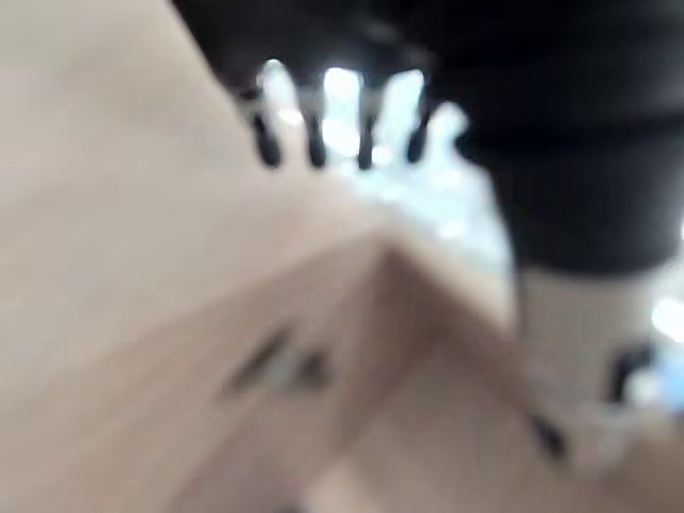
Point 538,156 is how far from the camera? around 8.4 cm
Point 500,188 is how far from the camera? around 9.6 cm
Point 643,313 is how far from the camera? around 10.8 cm
